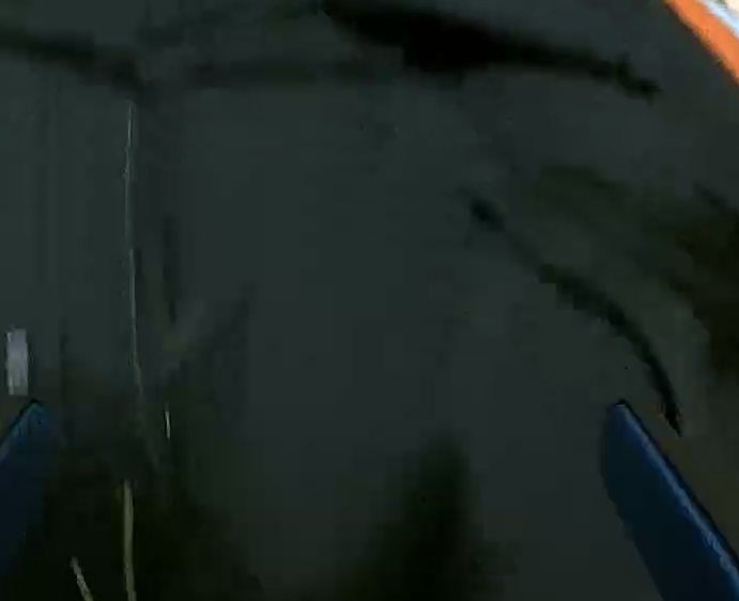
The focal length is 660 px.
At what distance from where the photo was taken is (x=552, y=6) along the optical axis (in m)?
0.305

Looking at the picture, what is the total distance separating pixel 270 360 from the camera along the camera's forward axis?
0.604 feet

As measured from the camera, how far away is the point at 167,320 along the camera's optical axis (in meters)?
0.187

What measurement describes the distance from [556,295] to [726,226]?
0.139m

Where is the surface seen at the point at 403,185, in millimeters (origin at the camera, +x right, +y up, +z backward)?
(13, 44, -246)

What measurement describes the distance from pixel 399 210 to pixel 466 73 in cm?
12.5

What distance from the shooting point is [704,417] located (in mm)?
206

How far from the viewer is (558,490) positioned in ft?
0.582

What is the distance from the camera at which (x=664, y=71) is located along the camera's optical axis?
36.2 centimetres

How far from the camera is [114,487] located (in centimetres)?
16.1

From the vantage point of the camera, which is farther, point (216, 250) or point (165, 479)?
point (216, 250)

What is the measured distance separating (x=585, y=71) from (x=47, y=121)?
27.7cm

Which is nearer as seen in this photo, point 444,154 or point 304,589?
point 304,589

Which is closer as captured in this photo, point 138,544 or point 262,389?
point 138,544

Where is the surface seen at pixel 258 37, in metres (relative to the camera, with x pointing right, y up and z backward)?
(-0.051, 0.121, -0.281)

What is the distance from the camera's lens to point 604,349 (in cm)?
20.9

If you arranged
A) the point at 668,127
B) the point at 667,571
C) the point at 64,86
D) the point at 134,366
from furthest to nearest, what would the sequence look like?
the point at 668,127 → the point at 64,86 → the point at 134,366 → the point at 667,571

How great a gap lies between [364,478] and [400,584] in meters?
0.030

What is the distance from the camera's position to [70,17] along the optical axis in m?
0.271

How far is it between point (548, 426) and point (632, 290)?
74mm

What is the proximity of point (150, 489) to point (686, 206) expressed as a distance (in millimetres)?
266

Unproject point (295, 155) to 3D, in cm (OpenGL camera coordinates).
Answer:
(-2.7, 5.4, -23.9)

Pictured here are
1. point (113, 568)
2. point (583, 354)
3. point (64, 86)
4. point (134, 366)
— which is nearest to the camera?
point (113, 568)
